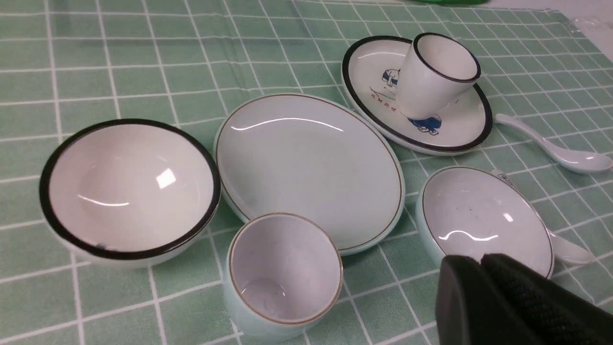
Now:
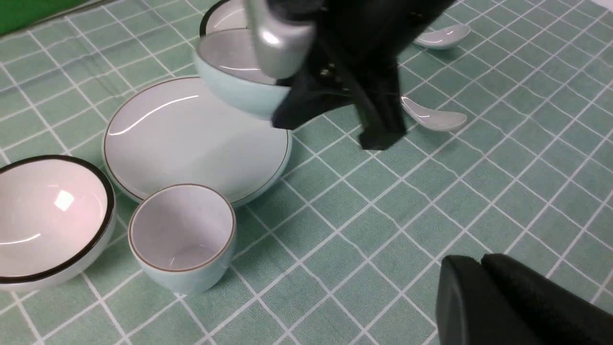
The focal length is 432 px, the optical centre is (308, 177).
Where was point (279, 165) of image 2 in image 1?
[383, 229]
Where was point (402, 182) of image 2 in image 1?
hidden
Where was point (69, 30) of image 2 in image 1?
[220, 7]
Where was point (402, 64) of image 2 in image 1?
[527, 170]
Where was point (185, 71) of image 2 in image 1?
[314, 91]
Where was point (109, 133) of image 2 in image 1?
[227, 125]
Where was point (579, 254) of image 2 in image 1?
out of view
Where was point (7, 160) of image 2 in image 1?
[118, 109]
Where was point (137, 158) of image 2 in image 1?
[244, 161]
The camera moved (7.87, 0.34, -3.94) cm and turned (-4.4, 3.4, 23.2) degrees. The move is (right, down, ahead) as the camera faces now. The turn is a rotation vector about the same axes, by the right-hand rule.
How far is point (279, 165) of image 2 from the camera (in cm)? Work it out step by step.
Match in image 1: (383, 229)
Lens distortion: small
Without the rotation = (383, 229) rotated by (4.4, -3.4, -23.2) degrees = (365, 168)
Parallax in x = 365 - 279 = 86 px
Pixels from centre = 365 - 308 = 57 px
Depth = (focal length * move right - pixels from centre * move ahead) / parallax = (432 * 7.87 - 57 * (-3.94)) / 86 = (3399.84 - (-224.58)) / 86 = 3624.42 / 86 = 42.1 cm
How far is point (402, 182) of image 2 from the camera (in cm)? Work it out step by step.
Match in image 1: hidden, so can't triangulate
Estimated depth ~ 44.4 cm
